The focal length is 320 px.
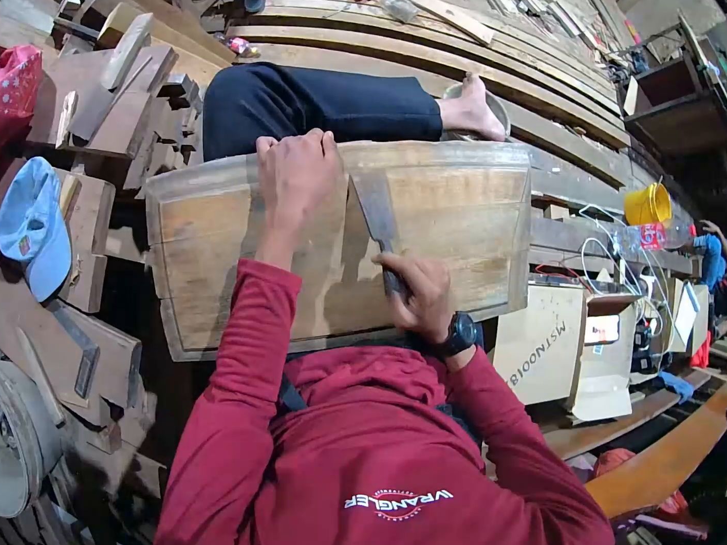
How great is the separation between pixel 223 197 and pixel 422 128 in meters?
0.327

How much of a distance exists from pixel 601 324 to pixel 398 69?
3.744 ft

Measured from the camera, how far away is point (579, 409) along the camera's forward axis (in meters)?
0.613

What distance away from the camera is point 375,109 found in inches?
16.78

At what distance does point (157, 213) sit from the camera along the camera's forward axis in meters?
0.358

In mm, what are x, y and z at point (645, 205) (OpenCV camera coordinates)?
(1741, -399, 1314)

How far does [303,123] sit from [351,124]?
0.071 meters

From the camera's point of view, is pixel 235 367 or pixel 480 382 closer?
pixel 235 367

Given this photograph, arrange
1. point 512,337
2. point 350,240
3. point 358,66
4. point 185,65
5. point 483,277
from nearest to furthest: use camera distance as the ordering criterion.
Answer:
1. point 350,240
2. point 483,277
3. point 512,337
4. point 185,65
5. point 358,66

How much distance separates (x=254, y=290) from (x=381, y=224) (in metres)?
0.171

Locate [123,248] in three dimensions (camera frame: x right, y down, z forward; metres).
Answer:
(-0.558, -0.053, 0.574)

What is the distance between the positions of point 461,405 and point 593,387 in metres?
0.534

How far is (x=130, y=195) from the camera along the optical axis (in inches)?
19.11

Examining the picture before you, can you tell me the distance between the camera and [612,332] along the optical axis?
68.7 centimetres

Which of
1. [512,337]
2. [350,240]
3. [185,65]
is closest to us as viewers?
[350,240]

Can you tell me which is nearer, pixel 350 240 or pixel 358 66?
pixel 350 240

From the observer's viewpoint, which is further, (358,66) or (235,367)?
(358,66)

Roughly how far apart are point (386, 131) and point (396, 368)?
349mm

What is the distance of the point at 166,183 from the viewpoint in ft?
1.174

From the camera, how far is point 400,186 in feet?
1.343

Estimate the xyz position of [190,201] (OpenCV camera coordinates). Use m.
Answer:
(-0.222, -0.090, 0.353)

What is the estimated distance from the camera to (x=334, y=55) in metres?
1.017

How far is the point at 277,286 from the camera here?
1.139 ft
